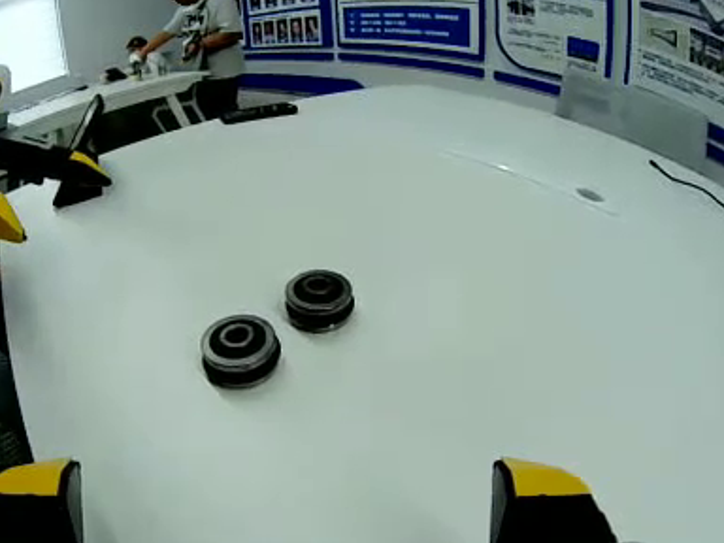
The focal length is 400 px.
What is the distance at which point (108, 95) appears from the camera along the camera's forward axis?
1559 mm

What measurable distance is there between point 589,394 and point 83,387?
11.61 inches

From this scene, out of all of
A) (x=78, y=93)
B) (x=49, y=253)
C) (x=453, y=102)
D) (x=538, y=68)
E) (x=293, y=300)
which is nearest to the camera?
(x=293, y=300)

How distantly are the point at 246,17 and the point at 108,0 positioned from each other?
5.334ft

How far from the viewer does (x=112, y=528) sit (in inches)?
4.74

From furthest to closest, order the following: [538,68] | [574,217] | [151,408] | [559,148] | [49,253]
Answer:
[538,68] → [559,148] → [574,217] → [49,253] → [151,408]

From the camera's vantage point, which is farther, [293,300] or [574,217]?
[574,217]

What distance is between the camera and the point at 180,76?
5.911 ft

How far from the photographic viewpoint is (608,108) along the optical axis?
2.751 feet

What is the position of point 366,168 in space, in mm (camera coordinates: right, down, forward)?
(8, -125, 481)

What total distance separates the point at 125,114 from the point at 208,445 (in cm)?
233.8

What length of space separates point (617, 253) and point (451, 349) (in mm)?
240

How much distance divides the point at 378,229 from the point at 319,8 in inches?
115.51

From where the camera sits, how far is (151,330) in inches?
9.01

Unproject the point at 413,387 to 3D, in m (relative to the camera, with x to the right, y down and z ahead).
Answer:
(0.029, 0.061, 0.206)

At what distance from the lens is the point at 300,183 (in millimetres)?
433

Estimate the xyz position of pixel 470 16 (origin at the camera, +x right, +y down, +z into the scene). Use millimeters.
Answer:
(693, -1451, 1917)

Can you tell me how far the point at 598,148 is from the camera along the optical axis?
70.0 cm

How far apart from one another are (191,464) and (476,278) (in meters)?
0.228

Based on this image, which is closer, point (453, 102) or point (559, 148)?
point (559, 148)

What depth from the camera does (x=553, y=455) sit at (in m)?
0.169

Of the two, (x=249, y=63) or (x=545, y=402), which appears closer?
(x=545, y=402)

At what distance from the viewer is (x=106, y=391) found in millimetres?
184
